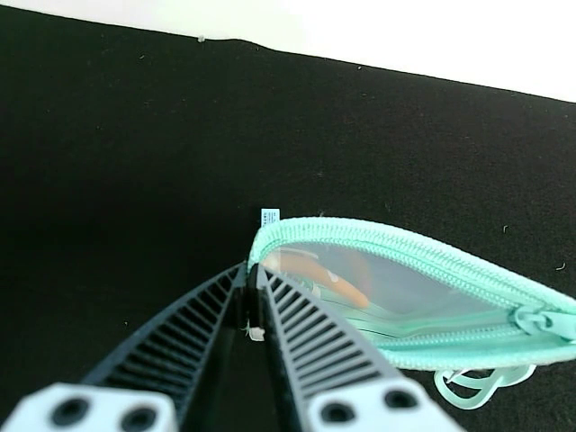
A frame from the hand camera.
Between the surface at (31, 118) and the surface at (232, 108), the distance is 151 millimetres.
The depth of the surface at (215, 59) is 335 millimetres.
Measured point to point, the zipper slider at (531, 319) and the surface at (215, 59) are 285 millimetres apart.
Out of the zipper slider at (531, 319) and the surface at (31, 118), the one further from the camera is the surface at (31, 118).
